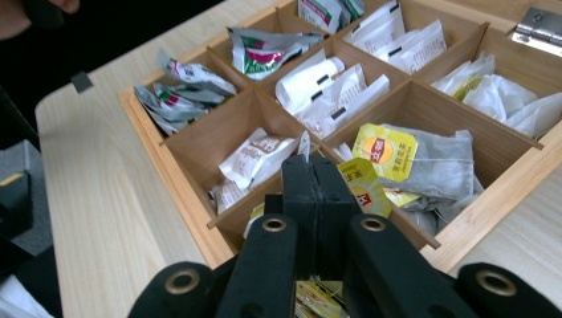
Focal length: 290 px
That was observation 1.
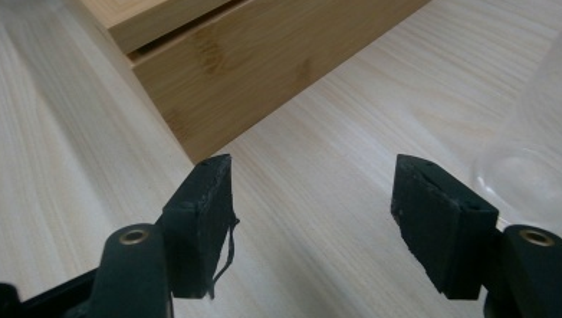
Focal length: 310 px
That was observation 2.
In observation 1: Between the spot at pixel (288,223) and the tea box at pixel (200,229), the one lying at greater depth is the tea box at pixel (200,229).
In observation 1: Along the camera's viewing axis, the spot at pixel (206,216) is 5.6 inches out.
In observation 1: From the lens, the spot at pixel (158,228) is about 9.1 inches away.
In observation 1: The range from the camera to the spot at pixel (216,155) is 8.2 inches.
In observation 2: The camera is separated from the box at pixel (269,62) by 6.3 inches.
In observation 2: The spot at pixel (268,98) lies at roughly 7.1 inches from the camera.
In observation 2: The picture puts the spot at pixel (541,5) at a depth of 8.7 inches.
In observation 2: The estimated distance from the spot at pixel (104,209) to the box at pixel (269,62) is 4.6 inches.
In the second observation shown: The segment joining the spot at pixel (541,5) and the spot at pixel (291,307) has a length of 10.6 inches.
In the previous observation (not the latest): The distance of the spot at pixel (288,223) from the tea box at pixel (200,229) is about 3.1 inches.
